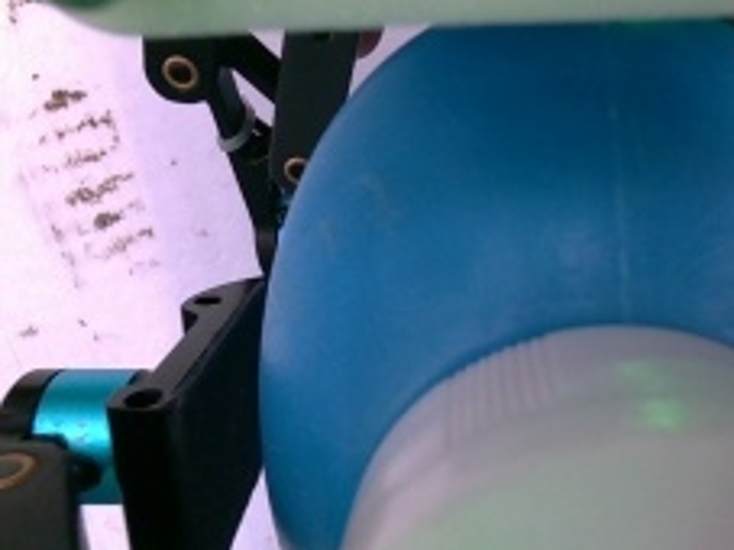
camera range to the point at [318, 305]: 3.2 in
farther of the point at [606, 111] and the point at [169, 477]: the point at [169, 477]
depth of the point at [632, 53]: 2.8 in
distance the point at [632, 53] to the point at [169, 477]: 2.9 in
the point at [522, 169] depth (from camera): 2.8 in
